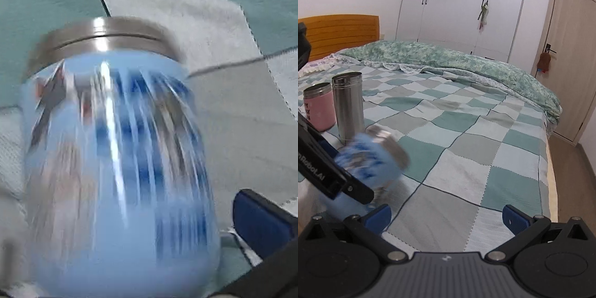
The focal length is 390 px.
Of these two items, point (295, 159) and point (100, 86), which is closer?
point (100, 86)

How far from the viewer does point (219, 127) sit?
245 millimetres

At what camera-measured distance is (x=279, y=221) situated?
0.116m

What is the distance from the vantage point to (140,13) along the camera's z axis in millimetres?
268

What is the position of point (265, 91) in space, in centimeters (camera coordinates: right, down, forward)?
(8.2, -3.9, 26.4)

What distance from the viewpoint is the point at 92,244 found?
12.3cm

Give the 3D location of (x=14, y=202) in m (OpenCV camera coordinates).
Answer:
(-0.070, 0.029, 0.194)

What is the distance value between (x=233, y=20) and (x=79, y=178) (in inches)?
8.30

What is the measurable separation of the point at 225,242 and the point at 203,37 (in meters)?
0.146

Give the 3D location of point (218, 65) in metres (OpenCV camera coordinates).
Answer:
(0.049, -0.057, 0.264)

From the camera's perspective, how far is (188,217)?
133 mm

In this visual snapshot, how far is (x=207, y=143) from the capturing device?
239 mm

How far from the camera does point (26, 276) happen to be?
0.179 meters

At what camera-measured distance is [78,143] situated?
12.6cm

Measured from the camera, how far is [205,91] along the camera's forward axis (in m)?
0.254

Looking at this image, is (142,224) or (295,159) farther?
(295,159)

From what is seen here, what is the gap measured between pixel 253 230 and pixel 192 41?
0.171 meters

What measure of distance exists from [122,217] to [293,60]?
216mm

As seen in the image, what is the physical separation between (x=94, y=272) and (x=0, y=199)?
0.093 metres

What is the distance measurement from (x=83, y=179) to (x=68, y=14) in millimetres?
170
